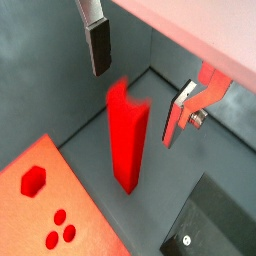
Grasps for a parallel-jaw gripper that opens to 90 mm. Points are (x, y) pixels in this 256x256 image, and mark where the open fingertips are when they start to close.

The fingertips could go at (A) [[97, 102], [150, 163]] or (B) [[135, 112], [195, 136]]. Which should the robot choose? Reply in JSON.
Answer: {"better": "A", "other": "slips"}

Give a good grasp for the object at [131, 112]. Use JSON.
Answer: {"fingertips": [[100, 103], [154, 152]]}

